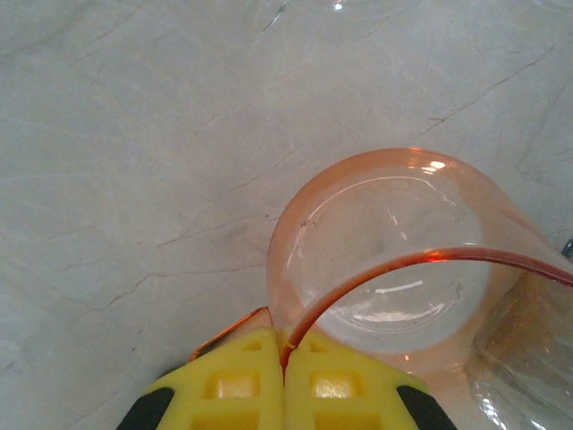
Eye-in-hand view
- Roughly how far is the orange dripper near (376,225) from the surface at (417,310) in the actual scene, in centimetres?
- 5 centimetres
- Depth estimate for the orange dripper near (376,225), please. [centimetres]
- 17 centimetres
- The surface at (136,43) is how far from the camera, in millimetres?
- 156 millimetres
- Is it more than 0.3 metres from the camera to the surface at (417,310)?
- no
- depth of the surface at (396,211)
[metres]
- 0.17 metres
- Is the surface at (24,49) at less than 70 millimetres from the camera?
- no
